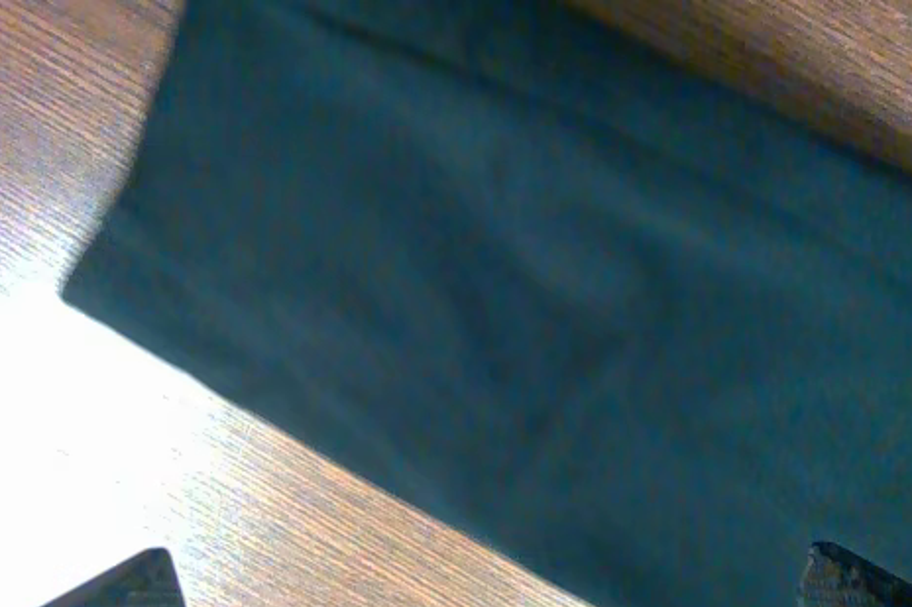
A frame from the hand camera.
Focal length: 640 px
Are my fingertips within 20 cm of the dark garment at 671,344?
Yes

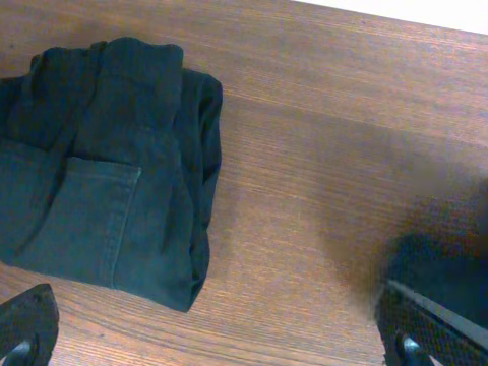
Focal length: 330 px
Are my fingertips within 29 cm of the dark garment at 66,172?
Yes

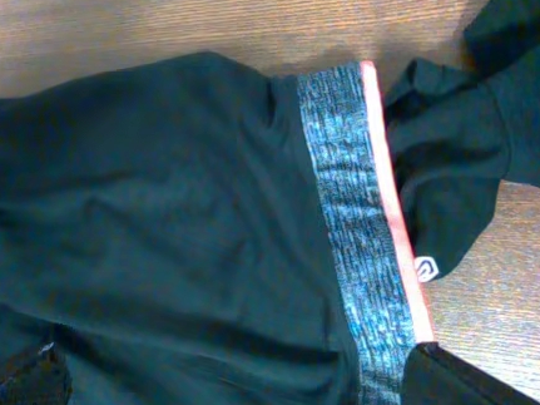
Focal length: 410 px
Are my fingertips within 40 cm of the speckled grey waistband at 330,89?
Yes

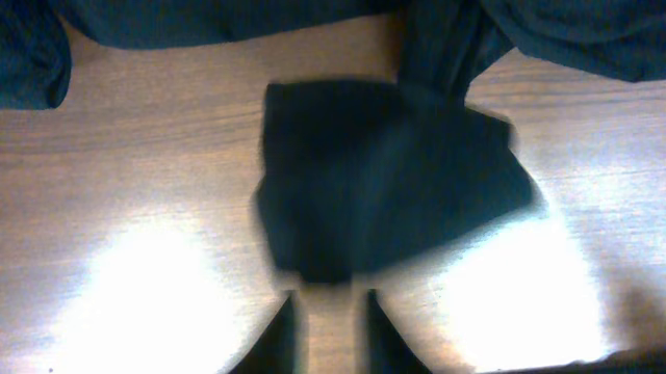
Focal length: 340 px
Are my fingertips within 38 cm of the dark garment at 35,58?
Yes

